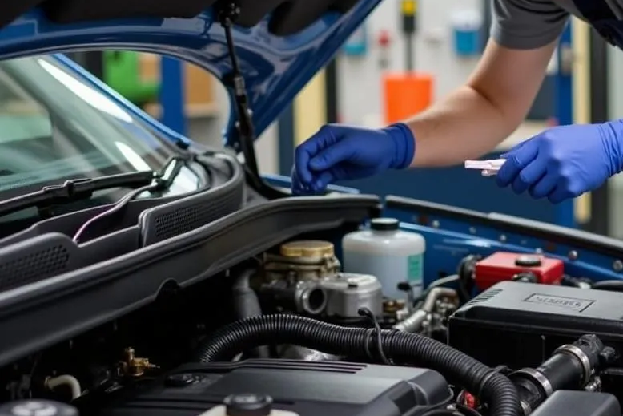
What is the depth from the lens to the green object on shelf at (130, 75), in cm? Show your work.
Opposite edges: (107, 51), (145, 105)
Real span parallel to the image plane ≈ 36.1 cm
Apparent span = √((145 - 107)² + (105 - 51)²) = 66 px
Focal length ≈ 1190 px
Depth = focal length · real span / apparent span = 1190 · 36.1 / 66 = 650.9 cm
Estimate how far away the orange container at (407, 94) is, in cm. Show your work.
Opposite edges: (405, 71), (405, 120)
Real span parallel to the image plane ≈ 21.7 cm
Apparent span = 120 - 71 = 49 px
Depth = focal length · real span / apparent span = 1190 · 21.7 / 49 = 527.0 cm
